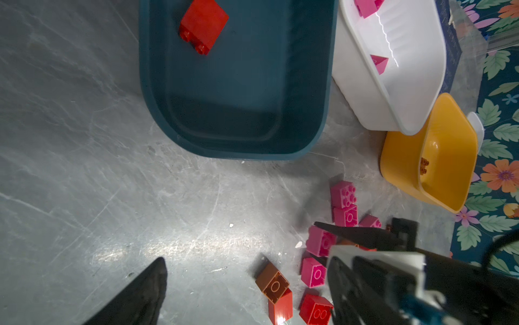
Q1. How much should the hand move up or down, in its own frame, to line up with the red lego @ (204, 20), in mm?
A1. In the end effector's frame, the vertical correction needed to align with the red lego @ (204, 20) is 123 millimeters up.

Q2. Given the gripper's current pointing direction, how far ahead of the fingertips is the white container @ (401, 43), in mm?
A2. Approximately 299 millimeters.

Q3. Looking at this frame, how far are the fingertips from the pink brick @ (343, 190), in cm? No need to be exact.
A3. Approximately 23 centimeters.

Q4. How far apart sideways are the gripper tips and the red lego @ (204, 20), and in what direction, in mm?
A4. Just about 44 millimeters left.

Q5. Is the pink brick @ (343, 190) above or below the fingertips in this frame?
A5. In the frame, the pink brick @ (343, 190) is above the fingertips.

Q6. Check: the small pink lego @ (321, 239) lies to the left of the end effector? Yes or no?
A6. No.

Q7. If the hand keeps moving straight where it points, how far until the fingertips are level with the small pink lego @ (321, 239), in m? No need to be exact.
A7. Approx. 0.10 meters.

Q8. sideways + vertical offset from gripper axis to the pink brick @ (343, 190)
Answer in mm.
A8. Aligning the claw with the pink brick @ (343, 190) in the gripper's frame takes 141 millimeters right and 73 millimeters down.

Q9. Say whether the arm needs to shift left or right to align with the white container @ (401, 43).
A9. Right, I think.

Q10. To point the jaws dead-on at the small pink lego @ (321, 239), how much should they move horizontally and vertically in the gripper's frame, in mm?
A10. Move the gripper 88 millimeters right and 95 millimeters down.

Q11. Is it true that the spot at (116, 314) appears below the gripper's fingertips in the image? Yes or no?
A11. Yes.

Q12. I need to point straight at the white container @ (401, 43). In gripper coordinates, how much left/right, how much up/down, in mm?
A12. Move 255 millimeters right and 120 millimeters up.

